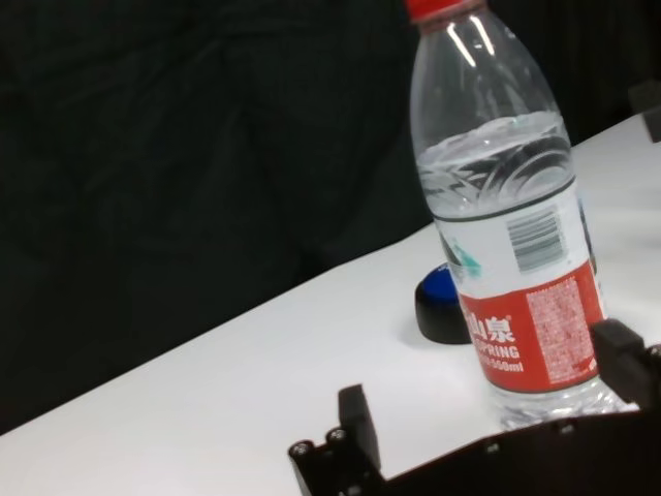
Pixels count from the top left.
(1) Depth to the bottle at x=516, y=238, please. [centimeters] A rough figure will do. Return JSON.
Solution: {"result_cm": 26}
(2) How far is the bottle at x=516, y=238 to the spot at pixel x=326, y=342? [centimeters] A rough figure will do. Return JSON.
Solution: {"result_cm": 27}
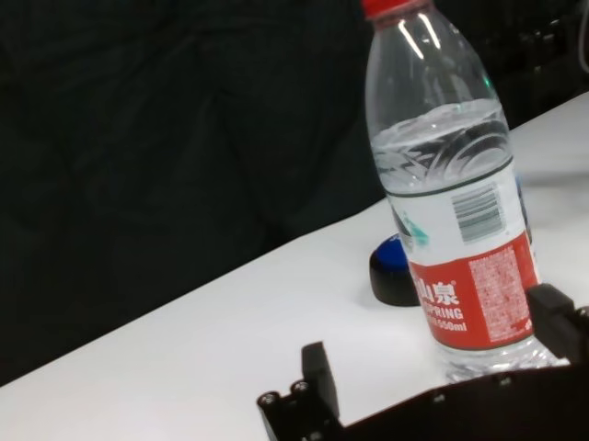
(3) Depth to the bottle at x=460, y=231, please. [centimeters] A rough figure will do. Return JSON.
Solution: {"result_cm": 26}
(4) How far is the spot at pixel x=470, y=168 to the button at x=391, y=270? [centimeters] A rough figure will do. Return JSON.
Solution: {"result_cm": 18}
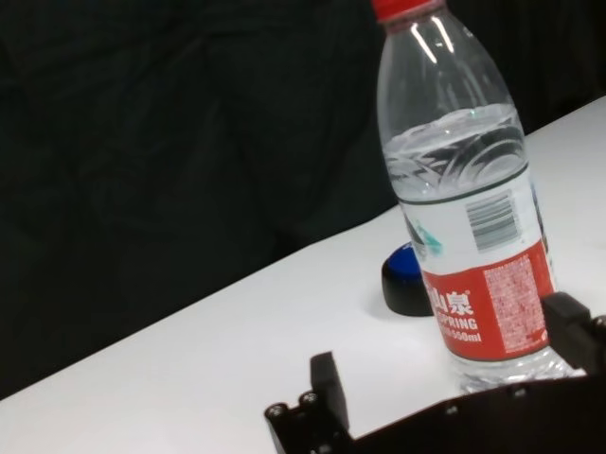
(5) Depth to the bottle at x=464, y=189, please. [centimeters] A rough figure will do. Return JSON.
Solution: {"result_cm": 26}
(6) How far is the spot at pixel x=280, y=218 to the bottle at x=464, y=189? [centimeters] A rough figure will do. Return JSON.
Solution: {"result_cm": 42}
